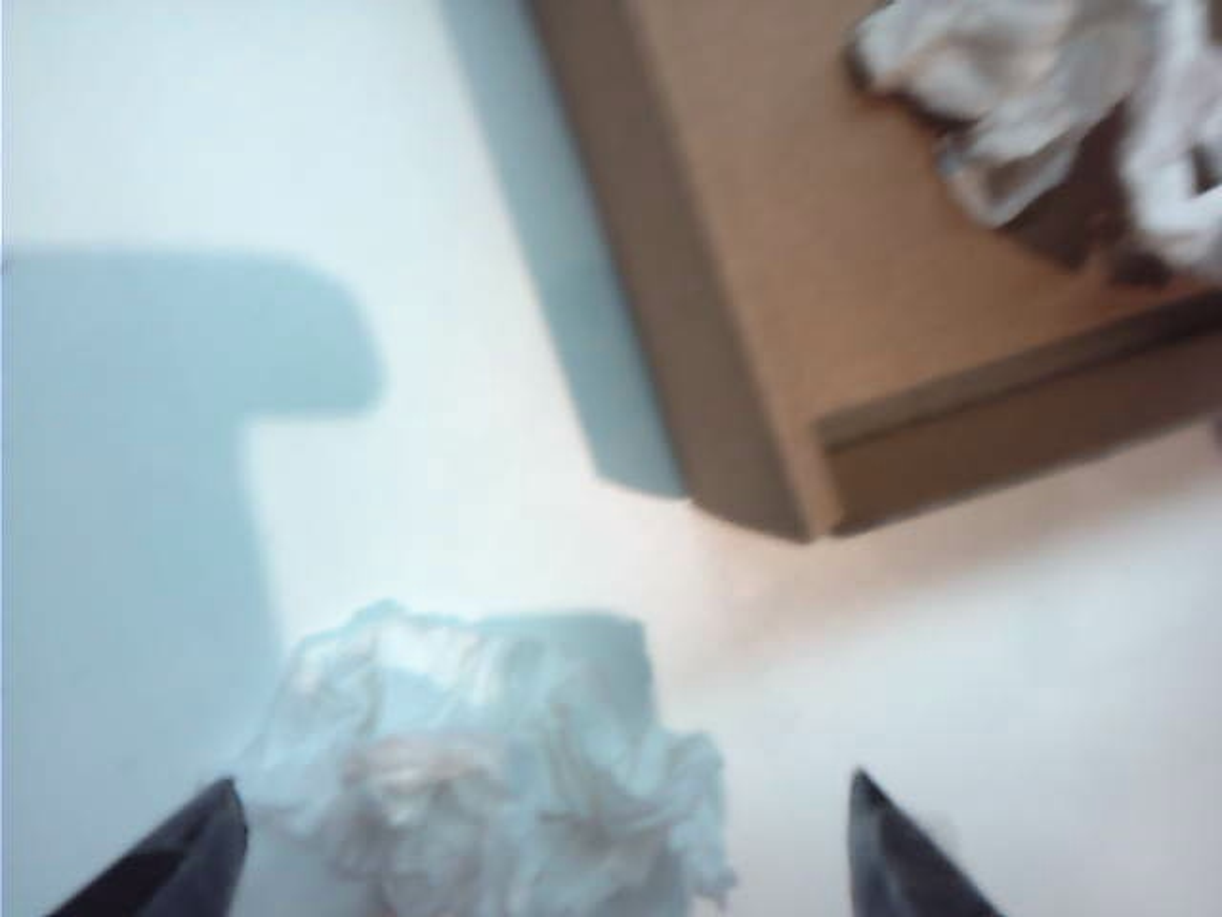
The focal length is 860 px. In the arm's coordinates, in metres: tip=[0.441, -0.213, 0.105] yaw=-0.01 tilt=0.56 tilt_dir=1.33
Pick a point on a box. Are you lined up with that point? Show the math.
Box: pixel (867, 358)
Going straight down, the gripper lands at: (523, 680)
Error right in the image ≈ 0.064 m
Error up in the image ≈ 0.063 m
Image right, in the arm's axes = (cos(yaw), sin(yaw)) = (cos(-0.01), sin(-0.01)) = (1.000, -0.010)
Image up, in the arm's axes = (-sin(yaw), cos(yaw)) = (0.010, 1.000)
Move = error right * image right + error up * image up = 0.064 * (1.000, -0.010) + 0.063 * (0.010, 1.000) = (0.065, 0.062) m
New position = tip + move = (0.441, -0.213) + (0.065, 0.062) = (0.506, -0.151) m
Distance to move = sqrt(0.065^2 + 0.062^2) = 0.090 m
Lined up (within 0.02 m)? 0.090 >= 0.02, so no
